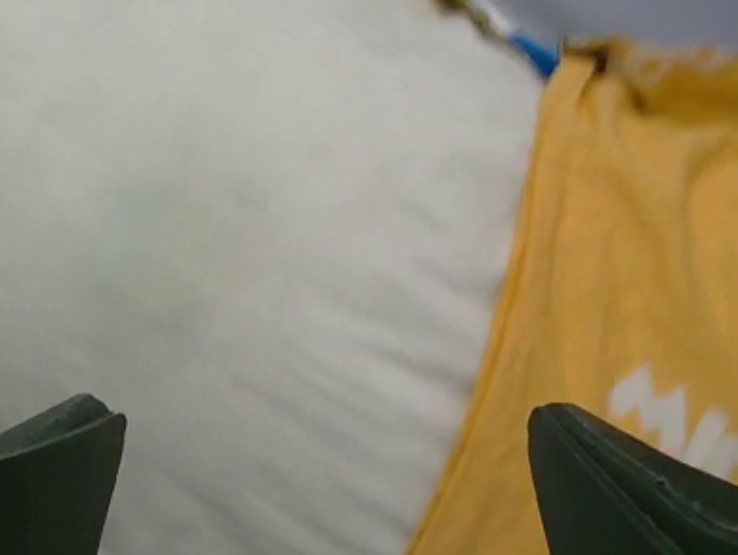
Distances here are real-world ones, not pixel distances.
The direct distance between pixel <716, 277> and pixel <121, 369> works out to 9.1 inches.
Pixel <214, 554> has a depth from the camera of 11.4 inches.
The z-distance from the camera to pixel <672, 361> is 10.8 inches.
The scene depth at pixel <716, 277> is 11.6 inches.
